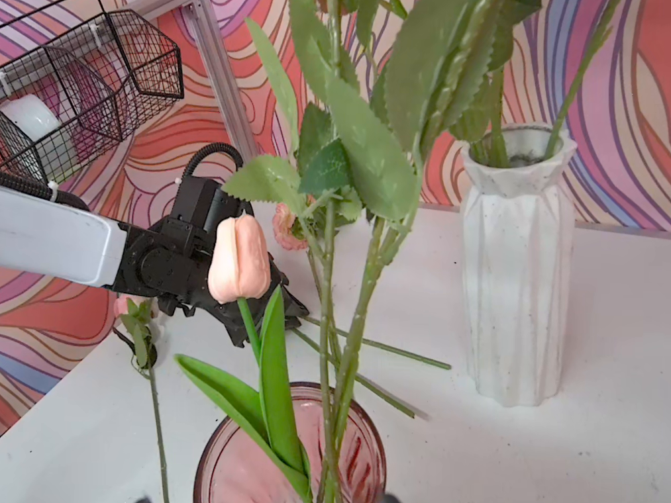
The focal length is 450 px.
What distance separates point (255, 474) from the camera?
9.67 inches

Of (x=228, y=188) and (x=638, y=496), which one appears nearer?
(x=228, y=188)

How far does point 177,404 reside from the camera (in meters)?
0.538

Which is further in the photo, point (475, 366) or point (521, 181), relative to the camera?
point (475, 366)

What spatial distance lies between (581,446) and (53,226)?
1.546 ft

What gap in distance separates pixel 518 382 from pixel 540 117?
35.0 cm

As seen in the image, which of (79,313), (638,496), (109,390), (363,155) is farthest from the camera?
(79,313)

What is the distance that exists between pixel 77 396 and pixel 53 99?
408 mm

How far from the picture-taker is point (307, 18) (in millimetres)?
194

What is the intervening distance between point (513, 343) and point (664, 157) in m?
0.335

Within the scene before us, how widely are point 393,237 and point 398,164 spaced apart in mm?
33

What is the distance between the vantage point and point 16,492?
1.570 ft

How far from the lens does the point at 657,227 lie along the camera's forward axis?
24.93 inches

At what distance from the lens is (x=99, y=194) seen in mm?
696

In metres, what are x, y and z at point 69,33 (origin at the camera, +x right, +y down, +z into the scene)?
(-0.383, -0.294, 0.590)

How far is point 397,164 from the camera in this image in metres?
0.170

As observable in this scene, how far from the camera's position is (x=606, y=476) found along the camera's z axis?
40.2 centimetres

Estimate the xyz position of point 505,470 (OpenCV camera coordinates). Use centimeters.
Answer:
(14.3, 18.0, 41.7)

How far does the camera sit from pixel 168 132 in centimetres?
78.8

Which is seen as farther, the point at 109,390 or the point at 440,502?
the point at 109,390

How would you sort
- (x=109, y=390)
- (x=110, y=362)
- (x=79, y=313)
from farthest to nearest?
(x=79, y=313) → (x=110, y=362) → (x=109, y=390)

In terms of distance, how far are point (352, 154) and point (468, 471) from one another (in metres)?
0.346

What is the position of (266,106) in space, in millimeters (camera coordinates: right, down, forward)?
(-142, -263, 864)
